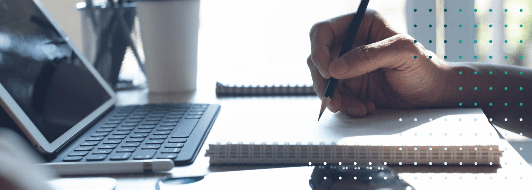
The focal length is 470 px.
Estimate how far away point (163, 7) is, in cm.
59.7
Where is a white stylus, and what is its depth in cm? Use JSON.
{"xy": [111, 166], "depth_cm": 34.5}
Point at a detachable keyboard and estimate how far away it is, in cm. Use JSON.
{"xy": [145, 133], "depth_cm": 42.0}
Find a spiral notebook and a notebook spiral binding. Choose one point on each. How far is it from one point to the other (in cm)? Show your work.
Spiral notebook: pixel (378, 140), depth ≈ 34.0 cm
Notebook spiral binding: pixel (352, 154), depth ≈ 33.3 cm
Offset in the image plane ≈ 2.2 cm
Depth offset = 34.0 - 33.3 = 0.7 cm
Total distance = √(offset in the image plane² + depth offset²) = √(2.2² + 0.7²) = 2.3 cm
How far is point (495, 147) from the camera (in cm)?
31.9
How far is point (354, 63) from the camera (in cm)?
39.5
